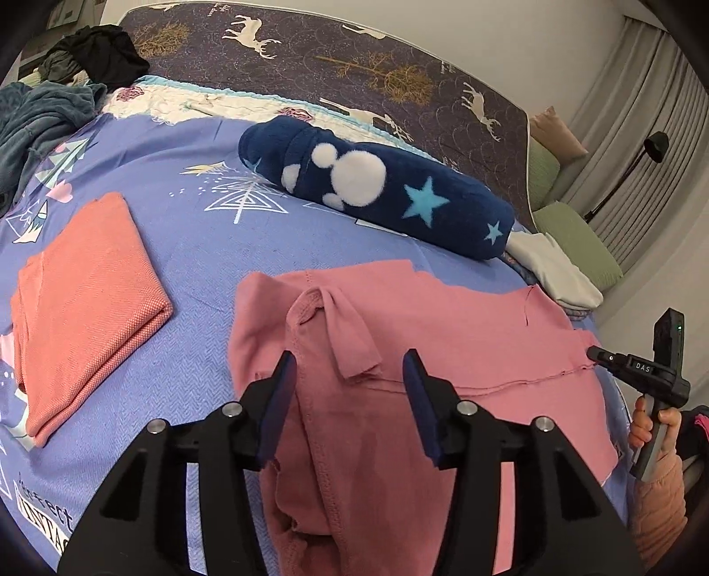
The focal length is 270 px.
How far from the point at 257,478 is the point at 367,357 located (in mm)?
88

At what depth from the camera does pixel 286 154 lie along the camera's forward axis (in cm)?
27.9

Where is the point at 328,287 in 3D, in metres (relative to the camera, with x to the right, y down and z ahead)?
(-0.015, 0.000, 0.176)

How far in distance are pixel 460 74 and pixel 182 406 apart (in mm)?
1340

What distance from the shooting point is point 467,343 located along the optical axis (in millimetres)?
206

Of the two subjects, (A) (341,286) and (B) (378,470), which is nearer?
(B) (378,470)

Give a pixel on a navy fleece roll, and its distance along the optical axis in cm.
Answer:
(377, 185), 28.4 cm

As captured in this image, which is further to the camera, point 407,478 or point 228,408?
point 407,478

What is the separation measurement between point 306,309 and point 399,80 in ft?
3.33

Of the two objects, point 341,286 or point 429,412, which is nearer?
point 429,412

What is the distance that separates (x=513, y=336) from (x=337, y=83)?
894 millimetres

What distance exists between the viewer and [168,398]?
0.12 m

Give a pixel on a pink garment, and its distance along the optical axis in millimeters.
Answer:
(443, 318), 216 millimeters

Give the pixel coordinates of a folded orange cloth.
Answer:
(84, 283)

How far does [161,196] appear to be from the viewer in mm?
255

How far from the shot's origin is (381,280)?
0.22 m

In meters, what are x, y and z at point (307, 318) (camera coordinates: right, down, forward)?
(-0.026, 0.018, 0.156)

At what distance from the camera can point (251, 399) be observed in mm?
81

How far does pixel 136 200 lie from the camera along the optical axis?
0.25 metres

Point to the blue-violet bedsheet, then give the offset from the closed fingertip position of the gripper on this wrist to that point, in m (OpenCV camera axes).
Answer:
(213, 247), offset (-0.113, -0.067, 0.070)

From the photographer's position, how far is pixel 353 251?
0.797ft
